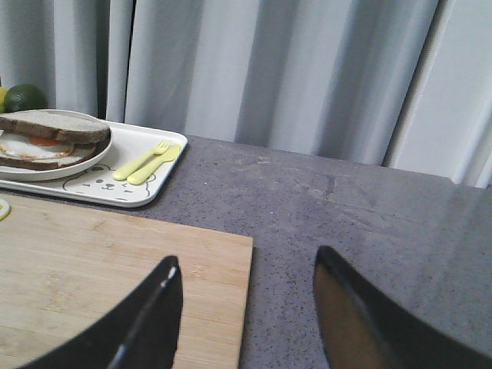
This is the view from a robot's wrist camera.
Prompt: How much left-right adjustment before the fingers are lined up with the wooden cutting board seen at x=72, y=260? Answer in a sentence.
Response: To line the gripper up with the wooden cutting board seen at x=72, y=260, it needs to move 17.0 cm to the left.

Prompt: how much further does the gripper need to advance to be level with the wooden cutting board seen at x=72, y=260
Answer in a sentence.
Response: Depth-wise, along the approach, the wooden cutting board seen at x=72, y=260 lies in front of the fingers by 21.8 cm.

